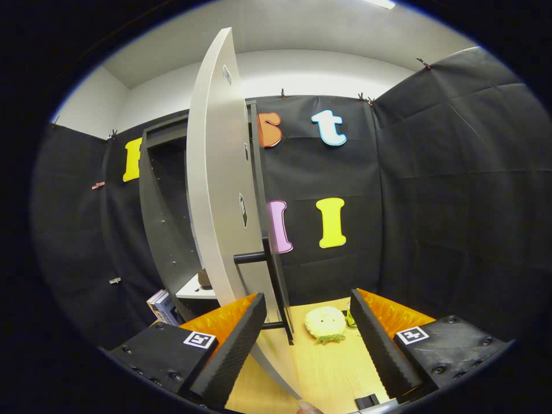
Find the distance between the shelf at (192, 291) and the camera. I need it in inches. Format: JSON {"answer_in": 20.6}
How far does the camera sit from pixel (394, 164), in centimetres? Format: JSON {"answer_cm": 91.5}
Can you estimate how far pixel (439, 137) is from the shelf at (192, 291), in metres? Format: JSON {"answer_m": 1.224}
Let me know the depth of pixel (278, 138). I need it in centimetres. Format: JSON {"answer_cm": 103.6}
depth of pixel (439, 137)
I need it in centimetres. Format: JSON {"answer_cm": 55.3}
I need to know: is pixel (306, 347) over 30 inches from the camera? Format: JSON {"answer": false}
